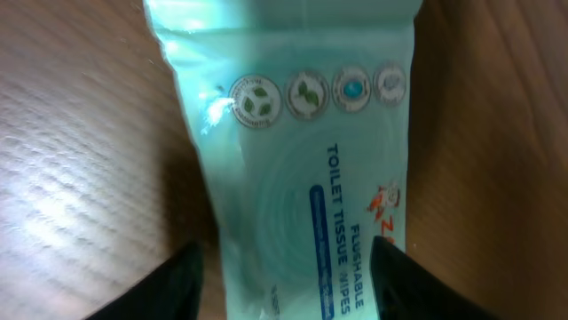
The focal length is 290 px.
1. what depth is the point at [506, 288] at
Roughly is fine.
About 17 cm.
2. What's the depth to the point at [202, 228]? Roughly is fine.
About 10 cm.
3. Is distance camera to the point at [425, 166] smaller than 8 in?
Yep.
